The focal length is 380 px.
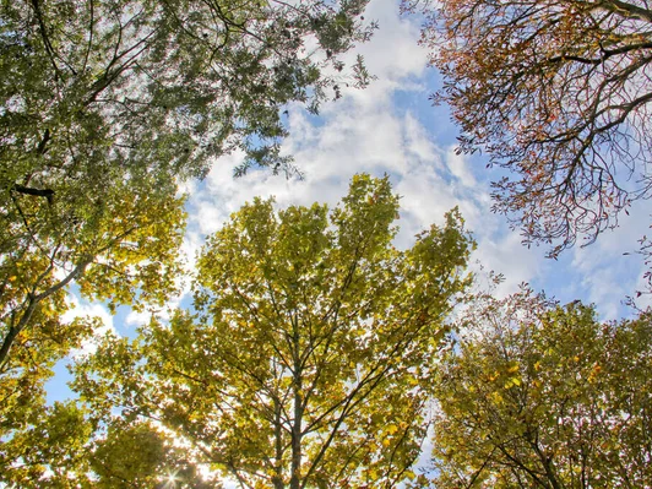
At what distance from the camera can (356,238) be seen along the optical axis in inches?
223

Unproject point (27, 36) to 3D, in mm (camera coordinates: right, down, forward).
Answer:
(-4273, -2980, 5445)

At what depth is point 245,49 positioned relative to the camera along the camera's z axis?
19.4 feet

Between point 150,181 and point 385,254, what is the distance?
4.00 m

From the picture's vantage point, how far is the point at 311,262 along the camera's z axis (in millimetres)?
5518

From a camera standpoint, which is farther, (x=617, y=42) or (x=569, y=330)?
(x=569, y=330)

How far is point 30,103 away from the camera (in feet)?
15.2

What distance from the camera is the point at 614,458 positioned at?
6.55m

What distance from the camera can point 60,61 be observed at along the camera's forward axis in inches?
245

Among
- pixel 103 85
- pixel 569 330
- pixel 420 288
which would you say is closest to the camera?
pixel 420 288

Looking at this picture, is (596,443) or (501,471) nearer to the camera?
(596,443)

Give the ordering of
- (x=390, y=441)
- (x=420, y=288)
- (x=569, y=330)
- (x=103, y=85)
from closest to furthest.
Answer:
(x=390, y=441) → (x=420, y=288) → (x=103, y=85) → (x=569, y=330)

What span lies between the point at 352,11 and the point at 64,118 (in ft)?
13.2

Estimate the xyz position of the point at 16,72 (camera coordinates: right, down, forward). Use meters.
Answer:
(-3.71, -2.05, 4.55)

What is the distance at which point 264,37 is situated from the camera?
572cm

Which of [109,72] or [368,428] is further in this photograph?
[109,72]

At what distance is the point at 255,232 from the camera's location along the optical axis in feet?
21.0

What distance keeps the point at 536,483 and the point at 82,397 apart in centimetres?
805

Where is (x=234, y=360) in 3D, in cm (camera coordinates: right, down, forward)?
(-128, 164, 538)

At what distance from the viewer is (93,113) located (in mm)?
5854

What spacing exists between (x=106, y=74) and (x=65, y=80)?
133 cm

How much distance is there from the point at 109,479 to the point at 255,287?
3.13 metres

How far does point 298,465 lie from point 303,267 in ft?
8.05
